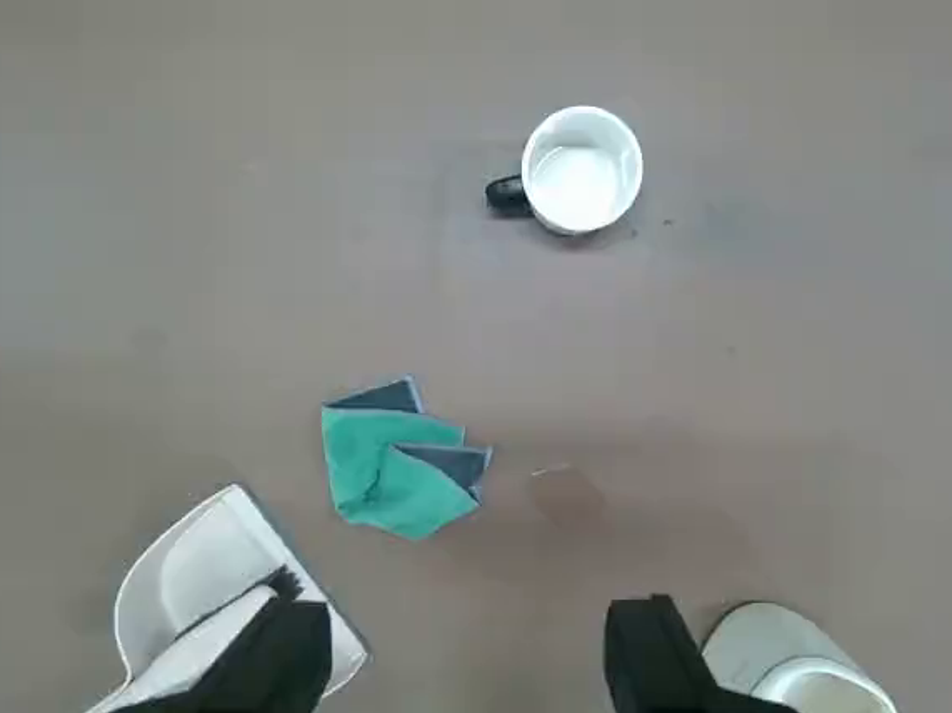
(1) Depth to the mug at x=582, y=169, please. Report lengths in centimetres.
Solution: 57.8 centimetres
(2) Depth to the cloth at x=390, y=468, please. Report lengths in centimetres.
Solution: 62.0 centimetres
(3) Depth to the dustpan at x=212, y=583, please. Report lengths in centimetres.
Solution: 65.2 centimetres
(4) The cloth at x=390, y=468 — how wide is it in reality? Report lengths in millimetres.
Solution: 139 millimetres
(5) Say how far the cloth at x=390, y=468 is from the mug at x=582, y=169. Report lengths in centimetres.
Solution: 33.0 centimetres
